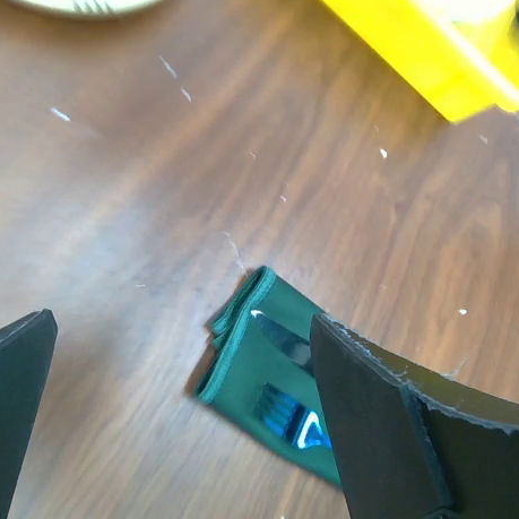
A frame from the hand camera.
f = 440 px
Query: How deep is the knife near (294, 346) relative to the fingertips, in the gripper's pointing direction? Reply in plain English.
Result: The gripper's remaining advance to be level with the knife near (294, 346) is 5.9 cm.
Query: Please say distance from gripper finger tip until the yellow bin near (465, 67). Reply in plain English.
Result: Straight-line range from the fingertips to the yellow bin near (465, 67): 31.1 cm.
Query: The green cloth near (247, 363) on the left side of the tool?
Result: No.
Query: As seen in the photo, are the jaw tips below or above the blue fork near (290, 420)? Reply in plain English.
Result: The jaw tips appear above the blue fork near (290, 420) in the photo.
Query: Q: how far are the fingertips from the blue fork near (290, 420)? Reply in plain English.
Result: Distance from the claw tips to the blue fork near (290, 420) is estimated at 15.2 cm.
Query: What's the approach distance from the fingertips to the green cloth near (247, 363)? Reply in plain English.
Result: The approach-axis offset between the TCP and the green cloth near (247, 363) is 4.4 cm.
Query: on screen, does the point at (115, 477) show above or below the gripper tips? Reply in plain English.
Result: The point at (115, 477) appears below the gripper tips in the photo.
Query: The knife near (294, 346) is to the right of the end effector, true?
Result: Yes.
